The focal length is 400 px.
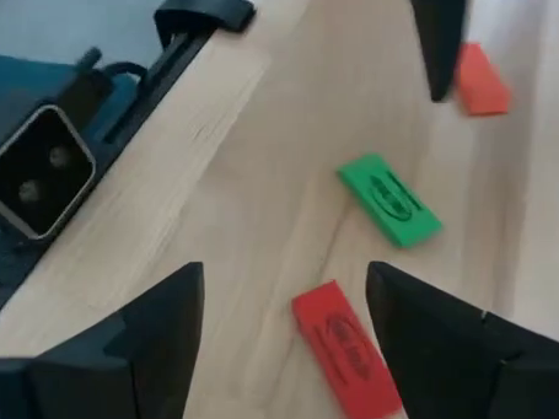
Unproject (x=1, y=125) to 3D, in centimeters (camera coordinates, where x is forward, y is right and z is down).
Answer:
(13.3, -9.8, -3.0)

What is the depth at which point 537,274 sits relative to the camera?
0.168 metres

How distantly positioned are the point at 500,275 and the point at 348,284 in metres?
0.061

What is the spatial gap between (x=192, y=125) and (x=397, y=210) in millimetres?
108

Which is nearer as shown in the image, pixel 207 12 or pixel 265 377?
pixel 265 377

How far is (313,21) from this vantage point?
249 mm

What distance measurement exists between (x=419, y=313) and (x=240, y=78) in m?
0.176

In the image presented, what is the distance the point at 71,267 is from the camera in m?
0.162

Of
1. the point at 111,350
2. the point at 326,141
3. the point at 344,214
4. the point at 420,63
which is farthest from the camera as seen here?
the point at 420,63

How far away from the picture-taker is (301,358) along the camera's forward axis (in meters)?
0.148

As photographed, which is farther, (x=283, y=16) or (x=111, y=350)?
(x=283, y=16)

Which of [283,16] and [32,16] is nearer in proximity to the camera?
[283,16]

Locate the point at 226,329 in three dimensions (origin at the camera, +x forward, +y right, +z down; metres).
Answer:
(0.152, -0.020, 0.046)

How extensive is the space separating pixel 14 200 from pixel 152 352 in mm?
111

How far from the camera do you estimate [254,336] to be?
15.1 cm

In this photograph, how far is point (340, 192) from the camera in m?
0.185

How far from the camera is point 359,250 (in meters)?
0.171

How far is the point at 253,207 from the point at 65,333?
9.2cm

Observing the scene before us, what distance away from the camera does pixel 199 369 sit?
144mm

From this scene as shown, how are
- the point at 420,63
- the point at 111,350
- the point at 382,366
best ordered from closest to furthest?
1. the point at 111,350
2. the point at 382,366
3. the point at 420,63

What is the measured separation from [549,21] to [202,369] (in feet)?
0.916

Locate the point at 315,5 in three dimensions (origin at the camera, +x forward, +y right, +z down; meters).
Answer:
(0.258, 0.023, -0.131)

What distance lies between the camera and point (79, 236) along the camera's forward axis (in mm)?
169
